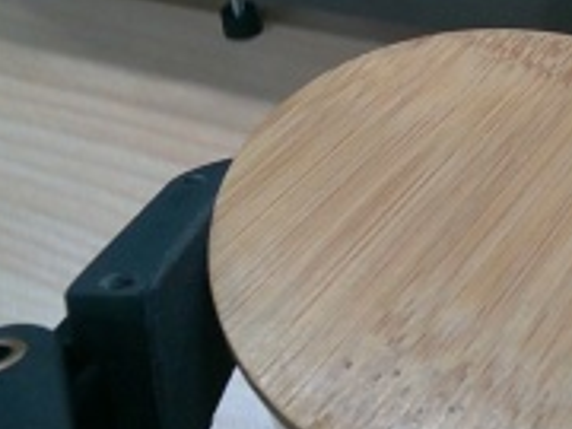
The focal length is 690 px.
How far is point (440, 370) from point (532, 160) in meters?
0.029

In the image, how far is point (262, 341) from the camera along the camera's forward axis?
0.067 metres

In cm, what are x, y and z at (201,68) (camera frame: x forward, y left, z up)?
(28.0, 3.2, 5.8)

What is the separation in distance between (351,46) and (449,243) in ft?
0.705

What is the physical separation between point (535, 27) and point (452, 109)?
0.152 metres

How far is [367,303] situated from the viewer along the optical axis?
67 mm

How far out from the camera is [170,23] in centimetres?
30.4

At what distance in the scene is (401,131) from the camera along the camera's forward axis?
3.28 inches

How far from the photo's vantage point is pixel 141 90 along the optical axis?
0.906 ft

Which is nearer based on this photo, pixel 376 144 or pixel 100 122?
pixel 376 144

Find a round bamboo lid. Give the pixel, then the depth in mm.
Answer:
(516, 258), 68 mm

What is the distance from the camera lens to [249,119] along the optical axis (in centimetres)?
25.4

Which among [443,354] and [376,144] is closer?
[443,354]

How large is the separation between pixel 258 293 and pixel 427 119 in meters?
0.031

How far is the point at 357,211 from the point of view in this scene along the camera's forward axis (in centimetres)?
7.6

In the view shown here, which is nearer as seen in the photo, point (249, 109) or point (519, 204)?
point (519, 204)

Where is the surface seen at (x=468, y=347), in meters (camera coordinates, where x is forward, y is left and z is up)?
(0.062, -0.017, -0.012)

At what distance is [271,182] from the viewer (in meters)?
0.081
